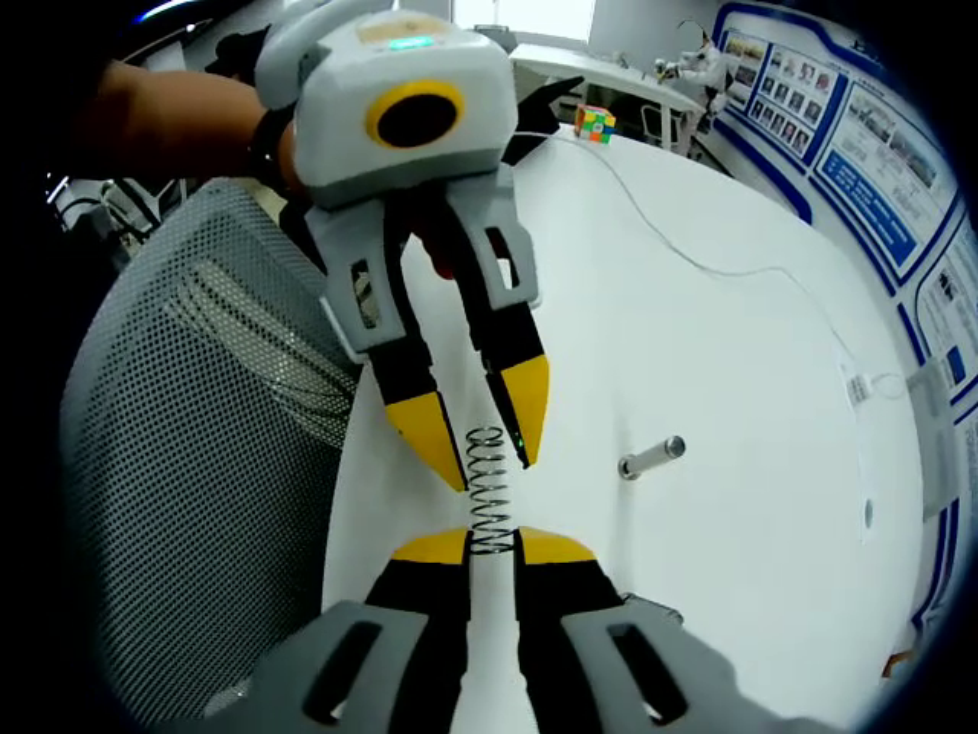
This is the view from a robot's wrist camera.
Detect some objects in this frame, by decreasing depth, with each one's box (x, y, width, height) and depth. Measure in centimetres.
1. colorful puzzle cube: [575, 104, 41, 40], 40.4 cm
2. silver metal cylinder: [617, 436, 69, 44], 18.0 cm

